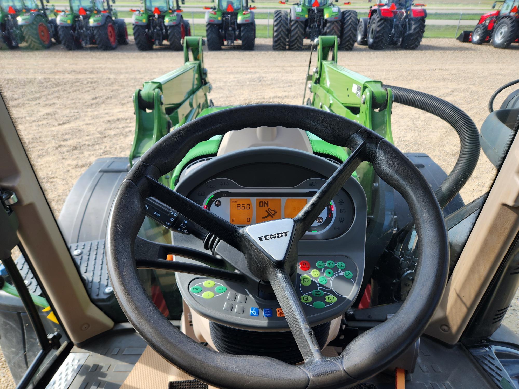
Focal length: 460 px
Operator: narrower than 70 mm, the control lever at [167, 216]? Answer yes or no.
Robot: yes
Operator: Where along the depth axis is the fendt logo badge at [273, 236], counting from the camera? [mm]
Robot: 577 mm
